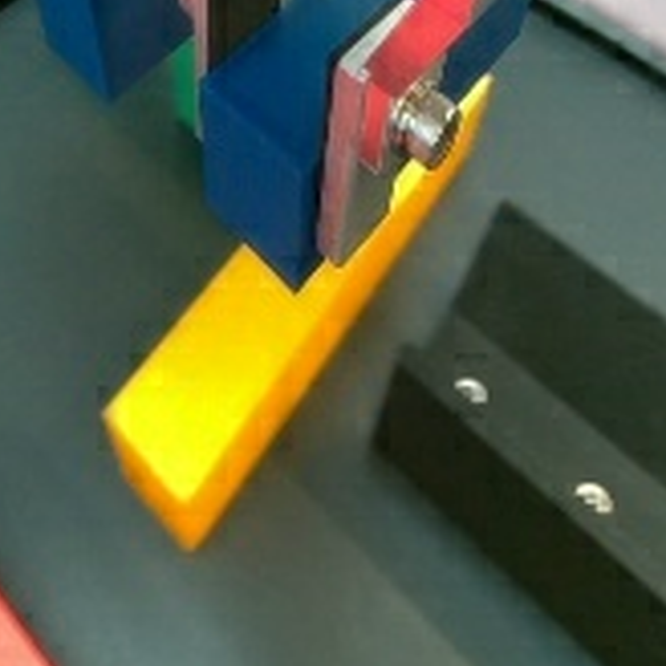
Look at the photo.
Determine the distance from the yellow bar at column 261, row 355 to the spot at pixel column 140, row 534.
Options: 6.7 cm | 3.1 cm
6.7 cm
Determine the distance from the spot at pixel column 330, row 213 to the fixture at column 574, row 448.
Options: 16.2 cm | 33.8 cm
16.2 cm
Determine the distance from the spot at pixel column 566, row 330 to the spot at pixel column 428, row 148.
Options: 35.4 cm | 16.3 cm
16.3 cm
Determine the distance from the spot at pixel column 87, row 351 to the spot at pixel column 278, row 655.
Options: 11.7 cm | 6.8 cm | 34.6 cm | 20.1 cm
11.7 cm
Find the distance between the fixture at column 574, row 448 and the camera.
Options: 25.6 cm | 48.8 cm
25.6 cm
